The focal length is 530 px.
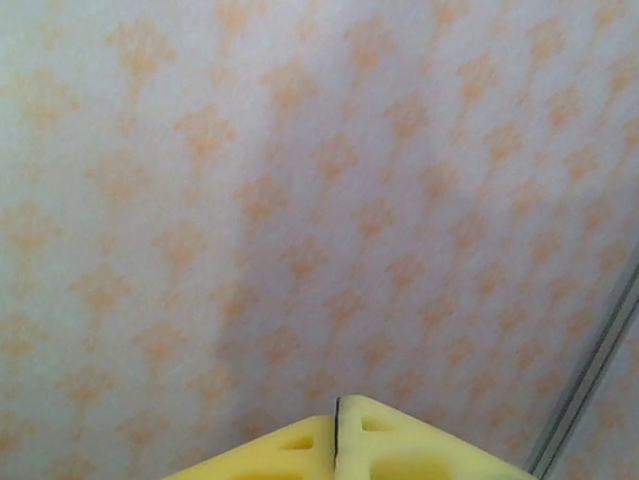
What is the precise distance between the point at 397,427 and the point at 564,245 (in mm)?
767

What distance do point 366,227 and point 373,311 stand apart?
12.3cm

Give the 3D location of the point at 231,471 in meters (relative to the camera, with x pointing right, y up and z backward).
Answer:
(-0.012, -0.032, -0.073)

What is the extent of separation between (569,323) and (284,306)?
0.493 meters

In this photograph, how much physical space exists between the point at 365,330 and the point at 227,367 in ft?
0.600

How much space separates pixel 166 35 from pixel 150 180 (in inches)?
5.38

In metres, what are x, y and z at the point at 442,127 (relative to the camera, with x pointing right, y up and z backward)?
(0.143, 0.130, -0.610)

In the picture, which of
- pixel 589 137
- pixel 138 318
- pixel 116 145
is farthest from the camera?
pixel 589 137

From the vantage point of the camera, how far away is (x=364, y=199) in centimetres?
61.5

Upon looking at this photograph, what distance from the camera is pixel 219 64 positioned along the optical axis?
498mm

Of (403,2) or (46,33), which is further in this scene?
(403,2)

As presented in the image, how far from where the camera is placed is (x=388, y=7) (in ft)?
1.734

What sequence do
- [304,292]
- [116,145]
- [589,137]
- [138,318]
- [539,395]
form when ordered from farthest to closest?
[539,395]
[589,137]
[304,292]
[138,318]
[116,145]

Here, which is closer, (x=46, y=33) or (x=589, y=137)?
(x=46, y=33)

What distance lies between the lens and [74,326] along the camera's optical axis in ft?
1.834

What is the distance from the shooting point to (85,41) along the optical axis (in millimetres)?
452

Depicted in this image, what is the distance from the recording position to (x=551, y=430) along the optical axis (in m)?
0.934

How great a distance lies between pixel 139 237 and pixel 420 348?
416mm

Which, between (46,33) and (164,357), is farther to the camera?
(164,357)

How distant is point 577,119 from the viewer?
67.3 centimetres

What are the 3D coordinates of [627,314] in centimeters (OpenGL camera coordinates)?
(49.5, -11.9, -84.0)

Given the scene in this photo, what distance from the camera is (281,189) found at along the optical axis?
1.883 feet

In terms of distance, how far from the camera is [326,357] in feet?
2.284
